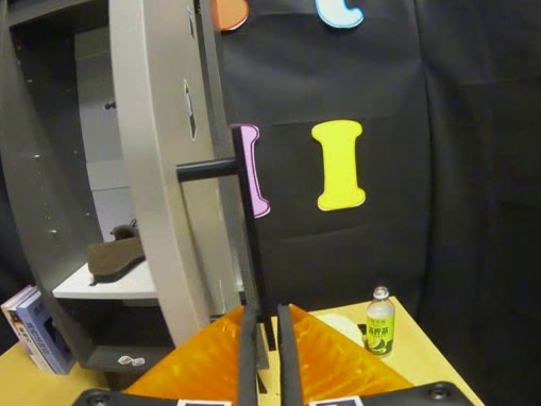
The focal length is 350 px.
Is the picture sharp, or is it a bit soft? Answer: It is a bit soft and grainy, though the main shapes are still easy to make out.
Find the distance between the spot seen at (x=105, y=288) and the camera. Answer: 21.6 inches.
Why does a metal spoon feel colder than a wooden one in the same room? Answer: Metal conducts heat away from your hand faster than wood does, so it feels colder even at the same temperature.
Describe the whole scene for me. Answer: A gripper with orange fingers is in front of a grey cabinet whose door stands open, showing a shelf with a brown object on it. Behind it hangs a black cloth with colorful letter-like shapes. A bottle with a green label stands on a yellow surface to the right, and some books stand at the lower left.
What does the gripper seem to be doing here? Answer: It seems to be opening or closing a cabinet door, since it is right by the door's black handle.
More than 80 inches between the camera and the surface at (x=365, y=26)? Answer: No.
